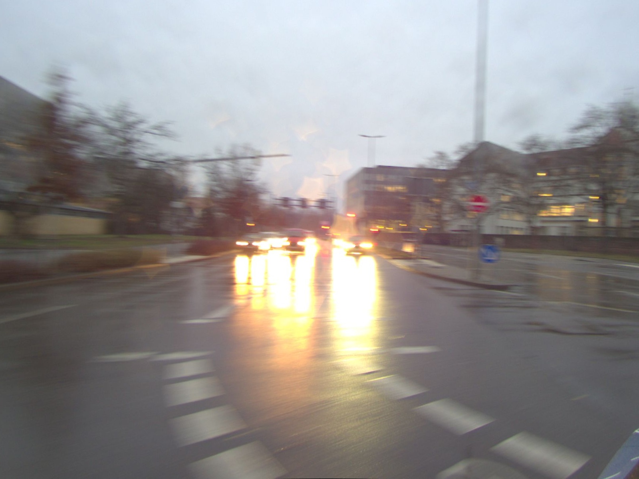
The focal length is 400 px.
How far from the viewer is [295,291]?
10346 millimetres

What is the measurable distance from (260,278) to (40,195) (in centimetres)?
729

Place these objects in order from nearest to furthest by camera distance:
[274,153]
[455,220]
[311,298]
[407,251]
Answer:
[311,298] → [274,153] → [407,251] → [455,220]

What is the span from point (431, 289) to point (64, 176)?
11349 mm

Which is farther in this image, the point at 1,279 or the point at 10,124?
the point at 10,124

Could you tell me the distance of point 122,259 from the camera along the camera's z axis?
630 inches

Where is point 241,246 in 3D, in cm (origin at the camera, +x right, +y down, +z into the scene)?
(-576, 50, 2944)

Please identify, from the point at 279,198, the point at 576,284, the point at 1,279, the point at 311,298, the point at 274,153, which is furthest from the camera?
the point at 279,198

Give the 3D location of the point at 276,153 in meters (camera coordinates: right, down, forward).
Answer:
(-2.31, -4.50, 21.43)

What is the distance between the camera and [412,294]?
391 inches

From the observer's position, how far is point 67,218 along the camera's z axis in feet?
146

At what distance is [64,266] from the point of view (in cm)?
1328

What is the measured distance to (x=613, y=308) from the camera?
796cm

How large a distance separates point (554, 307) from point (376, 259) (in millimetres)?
15327

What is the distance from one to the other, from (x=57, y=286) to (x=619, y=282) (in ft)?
56.8

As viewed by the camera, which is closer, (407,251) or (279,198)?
(407,251)

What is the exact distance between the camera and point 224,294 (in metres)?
9.77

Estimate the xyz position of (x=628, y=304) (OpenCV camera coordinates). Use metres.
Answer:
(6.73, 1.36, 8.48)

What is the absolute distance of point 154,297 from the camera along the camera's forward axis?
936cm

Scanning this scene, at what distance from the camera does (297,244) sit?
29774 millimetres

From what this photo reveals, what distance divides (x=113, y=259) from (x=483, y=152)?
68632 mm

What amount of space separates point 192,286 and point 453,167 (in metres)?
65.5

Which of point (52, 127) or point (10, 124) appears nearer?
point (52, 127)
